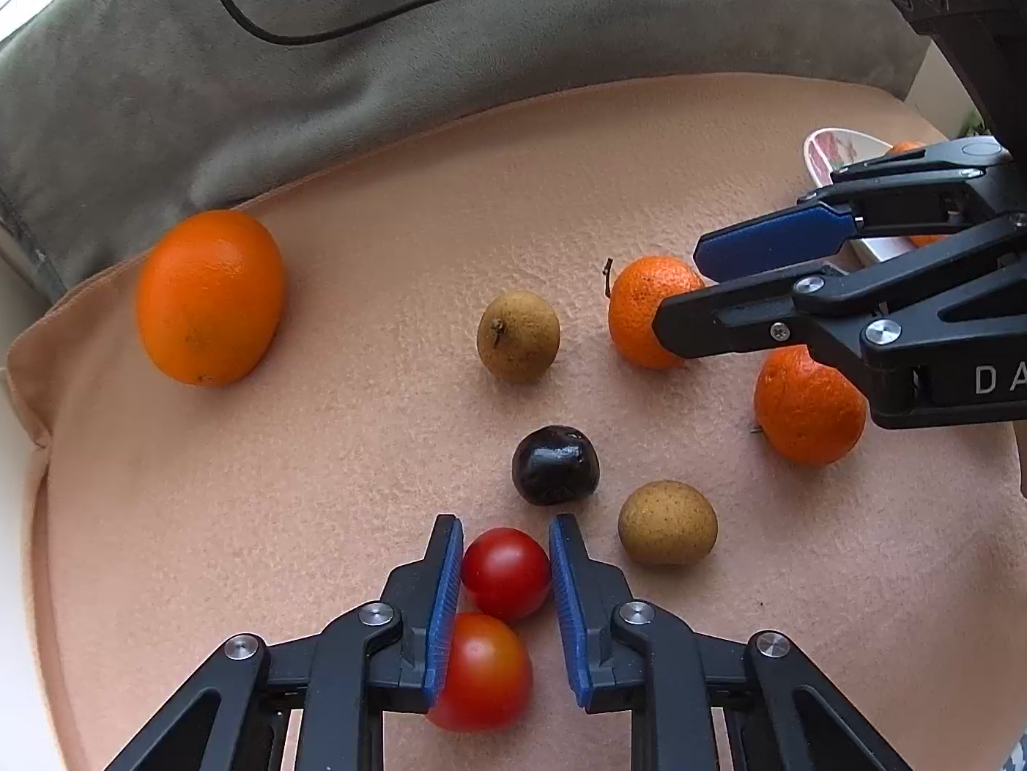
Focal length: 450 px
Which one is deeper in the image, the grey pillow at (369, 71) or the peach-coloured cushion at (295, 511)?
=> The grey pillow
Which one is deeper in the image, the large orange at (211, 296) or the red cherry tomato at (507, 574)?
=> The large orange
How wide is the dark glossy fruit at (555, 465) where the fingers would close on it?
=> About 2.4 cm
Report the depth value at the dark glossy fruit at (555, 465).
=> About 12.0 cm
